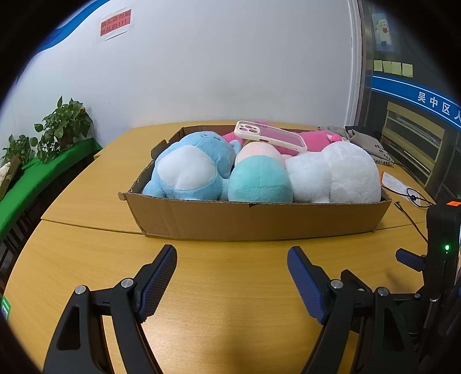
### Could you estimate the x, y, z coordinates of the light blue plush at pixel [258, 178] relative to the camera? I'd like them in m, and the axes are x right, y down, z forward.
0.034, -0.025, 0.218

